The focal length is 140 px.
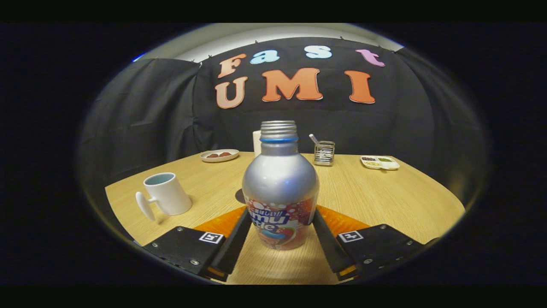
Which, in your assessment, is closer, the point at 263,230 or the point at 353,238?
the point at 353,238

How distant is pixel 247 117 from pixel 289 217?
0.846 m

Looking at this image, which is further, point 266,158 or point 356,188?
point 356,188

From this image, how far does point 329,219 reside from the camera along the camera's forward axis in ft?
0.364

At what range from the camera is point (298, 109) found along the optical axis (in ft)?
2.396

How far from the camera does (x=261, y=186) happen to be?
0.322ft

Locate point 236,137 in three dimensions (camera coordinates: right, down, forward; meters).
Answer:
(-0.288, -0.170, 0.919)

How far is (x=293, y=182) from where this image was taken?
0.319 ft

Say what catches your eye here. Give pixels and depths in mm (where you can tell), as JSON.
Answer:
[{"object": "orange mat", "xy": [215, 223], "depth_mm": 102}, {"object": "divided white dish", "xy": [380, 161]}, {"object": "white cup", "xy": [168, 193], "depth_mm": 177}, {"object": "silver bottle", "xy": [280, 188], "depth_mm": 95}, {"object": "wooden table", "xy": [385, 201], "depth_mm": 218}, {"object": "wire holder", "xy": [324, 152]}]

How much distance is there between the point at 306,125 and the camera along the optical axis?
74.9 centimetres

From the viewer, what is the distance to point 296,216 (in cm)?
10.5

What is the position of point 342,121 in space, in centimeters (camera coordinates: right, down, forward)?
(35.1, -24.0, 68.2)

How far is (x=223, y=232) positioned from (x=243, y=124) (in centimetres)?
86.3

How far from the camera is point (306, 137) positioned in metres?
0.773

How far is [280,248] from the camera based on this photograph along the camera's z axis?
0.430 ft

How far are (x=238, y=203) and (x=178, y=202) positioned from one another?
0.397ft

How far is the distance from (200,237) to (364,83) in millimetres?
914
